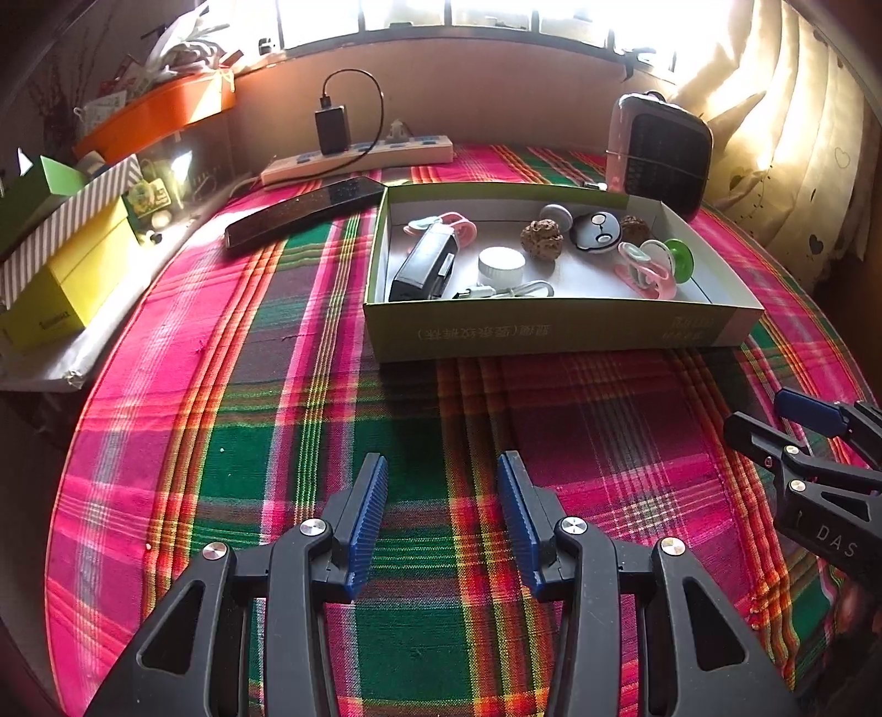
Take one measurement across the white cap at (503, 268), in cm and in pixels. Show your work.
Physical size ≈ 2.5 cm
Opposite edges: (478, 268), (523, 268)
Apparent size = 523 − 478 = 45 px
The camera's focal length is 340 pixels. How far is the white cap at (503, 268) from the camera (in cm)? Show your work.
Depth = focal length × physical size ÷ apparent size = 340 × 2.5 ÷ 45 = 18.9 cm
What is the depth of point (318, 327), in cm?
18.0
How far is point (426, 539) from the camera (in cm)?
11.1
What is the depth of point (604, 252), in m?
0.21
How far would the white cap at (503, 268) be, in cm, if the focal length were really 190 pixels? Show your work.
Depth = focal length × physical size ÷ apparent size = 190 × 2.5 ÷ 45 = 10.6 cm
